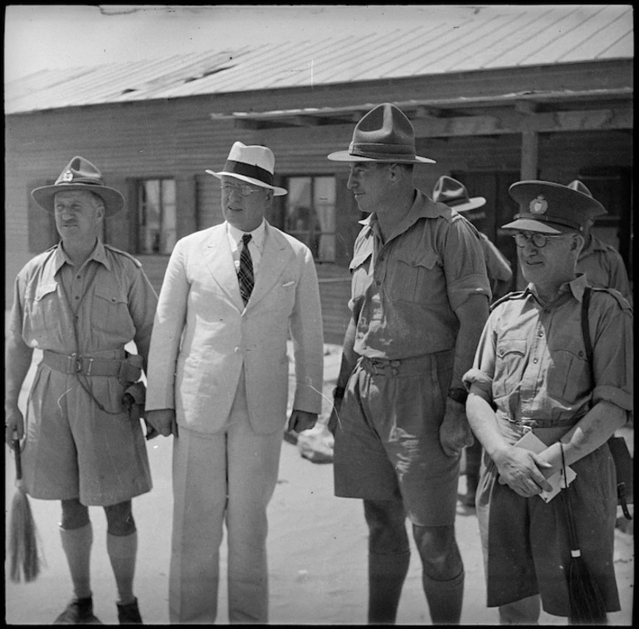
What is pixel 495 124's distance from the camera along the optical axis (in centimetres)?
688

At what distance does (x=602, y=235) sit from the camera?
834 cm

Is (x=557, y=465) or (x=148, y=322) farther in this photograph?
(x=148, y=322)

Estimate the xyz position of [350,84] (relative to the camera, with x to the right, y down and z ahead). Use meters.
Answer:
(0.23, -1.72, 5.88)

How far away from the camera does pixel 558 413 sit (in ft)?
8.96

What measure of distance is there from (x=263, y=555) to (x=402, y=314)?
1.13m

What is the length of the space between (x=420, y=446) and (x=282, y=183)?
5.68ft

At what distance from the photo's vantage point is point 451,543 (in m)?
3.00

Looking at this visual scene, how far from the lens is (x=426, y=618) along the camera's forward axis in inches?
125

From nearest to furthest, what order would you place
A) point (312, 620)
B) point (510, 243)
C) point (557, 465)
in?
1. point (557, 465)
2. point (312, 620)
3. point (510, 243)

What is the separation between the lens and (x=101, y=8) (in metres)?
3.34

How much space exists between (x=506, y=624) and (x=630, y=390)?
3.35ft

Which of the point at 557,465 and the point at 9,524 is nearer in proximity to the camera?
the point at 557,465

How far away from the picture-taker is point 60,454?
332 cm

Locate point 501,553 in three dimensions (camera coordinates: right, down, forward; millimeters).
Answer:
(650, 854, 2816)

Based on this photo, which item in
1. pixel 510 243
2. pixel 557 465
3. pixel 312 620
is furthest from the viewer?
pixel 510 243

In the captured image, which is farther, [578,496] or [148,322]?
[148,322]

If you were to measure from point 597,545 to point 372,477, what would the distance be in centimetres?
85

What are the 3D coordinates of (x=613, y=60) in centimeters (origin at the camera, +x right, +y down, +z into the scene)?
(247, -214, 663)

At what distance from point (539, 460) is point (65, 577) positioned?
214cm

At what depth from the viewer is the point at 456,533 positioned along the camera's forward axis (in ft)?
14.8

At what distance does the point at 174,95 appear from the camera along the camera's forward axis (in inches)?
189

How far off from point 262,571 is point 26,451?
1134 mm
